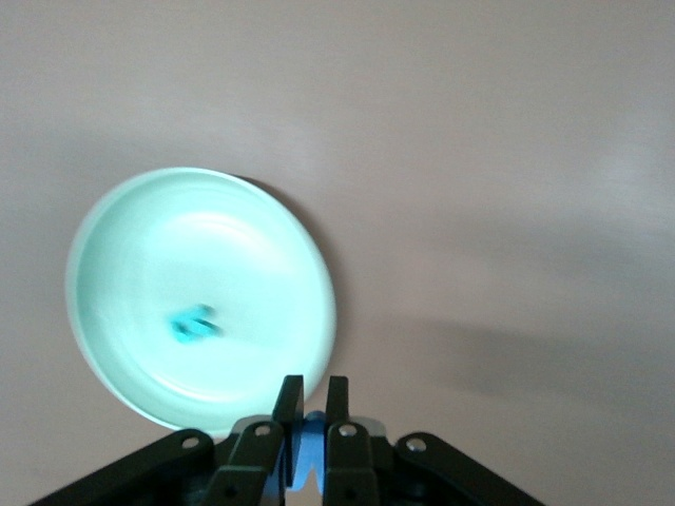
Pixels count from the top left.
[INFO] camera range gap the surface at <78, 218> over the surface at <451, 176>: 46 millimeters
[INFO] the teal letter at <194, 322> to the pale mint green plate at <200, 299> dist: 17 millimeters
[INFO] measured depth of the teal letter at <194, 322>: 311 millimeters
[INFO] camera depth of the pale mint green plate at <200, 299>: 315 millimeters
[INFO] the surface at <477, 472> depth: 98 millimeters
[INFO] depth to the surface at <611, 70>: 254 millimeters
[INFO] depth to the surface at <46, 229>: 330 millimeters
[INFO] estimated depth of the surface at <73, 183>: 320 millimeters
